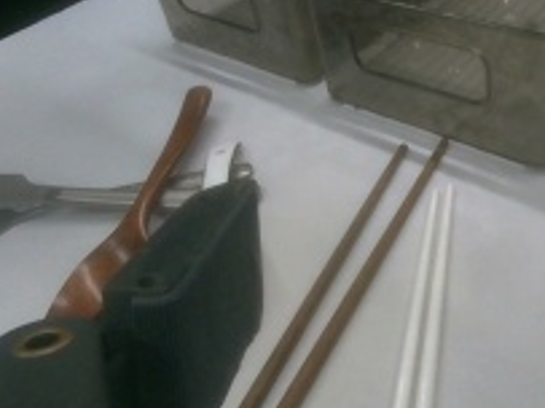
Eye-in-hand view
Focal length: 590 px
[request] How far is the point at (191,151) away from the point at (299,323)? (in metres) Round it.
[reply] 0.15
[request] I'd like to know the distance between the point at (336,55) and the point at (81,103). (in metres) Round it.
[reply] 0.19
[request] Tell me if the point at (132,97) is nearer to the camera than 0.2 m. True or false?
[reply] false
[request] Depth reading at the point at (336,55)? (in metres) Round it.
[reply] 0.33
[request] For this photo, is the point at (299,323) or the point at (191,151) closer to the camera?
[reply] point at (299,323)
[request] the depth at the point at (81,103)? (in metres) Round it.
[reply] 0.43
